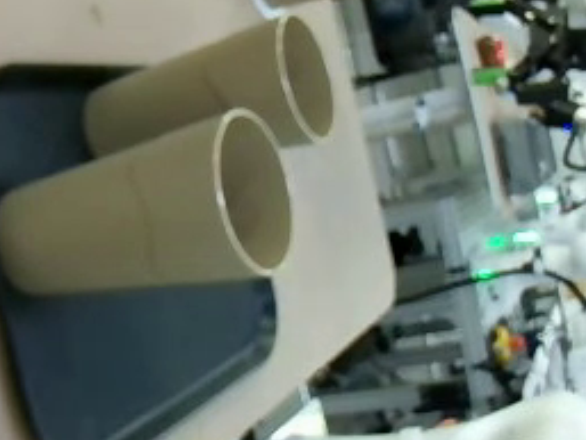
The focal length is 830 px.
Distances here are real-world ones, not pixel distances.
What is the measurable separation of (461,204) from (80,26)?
6.882ft

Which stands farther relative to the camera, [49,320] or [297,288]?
[297,288]

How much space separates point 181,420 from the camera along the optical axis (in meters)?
0.585

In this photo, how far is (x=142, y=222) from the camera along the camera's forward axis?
1.320 ft

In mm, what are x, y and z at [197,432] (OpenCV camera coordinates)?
(-71, 162, 615)

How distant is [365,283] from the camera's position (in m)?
1.017

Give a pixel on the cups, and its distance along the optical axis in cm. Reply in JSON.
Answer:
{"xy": [147, 229], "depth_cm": 40.3}

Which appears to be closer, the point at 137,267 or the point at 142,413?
the point at 137,267

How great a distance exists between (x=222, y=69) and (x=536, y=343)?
2416 millimetres

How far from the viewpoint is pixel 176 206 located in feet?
1.285

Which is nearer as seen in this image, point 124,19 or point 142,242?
point 142,242

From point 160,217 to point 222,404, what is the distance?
29.8 cm

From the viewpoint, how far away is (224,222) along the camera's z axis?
0.385 m

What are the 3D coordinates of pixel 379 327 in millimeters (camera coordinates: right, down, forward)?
(303, 372, 2859)

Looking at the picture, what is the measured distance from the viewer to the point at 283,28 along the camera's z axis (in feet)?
1.706

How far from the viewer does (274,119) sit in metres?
0.503

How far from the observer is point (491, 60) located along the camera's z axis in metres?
2.429

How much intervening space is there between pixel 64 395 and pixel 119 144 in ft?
0.564
